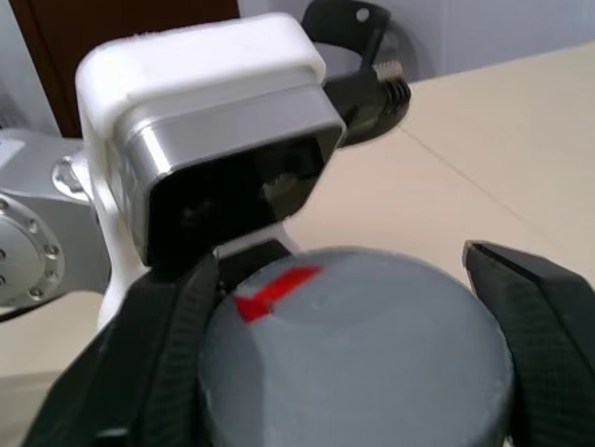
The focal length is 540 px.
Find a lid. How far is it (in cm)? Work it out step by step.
Position in the image: (356, 358)
Edge pixels: (202, 397), (512, 397)
Apparent span = 512 - 202 = 310 px
Real span ≈ 4.3 cm
Distance from the camera = focal length × real span / apparent span = 540 × 4.3 / 310 = 7.5 cm
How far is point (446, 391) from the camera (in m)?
0.07
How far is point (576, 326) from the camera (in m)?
0.07
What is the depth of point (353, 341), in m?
0.08
